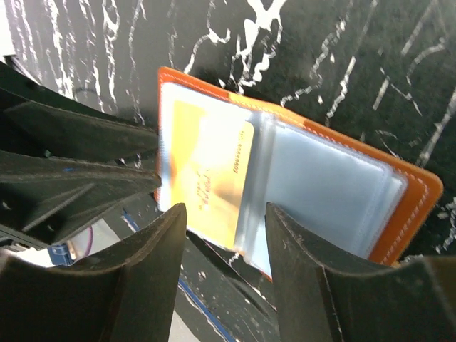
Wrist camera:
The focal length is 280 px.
Is the card holder at (397, 192) right of the gripper or left of it?

right

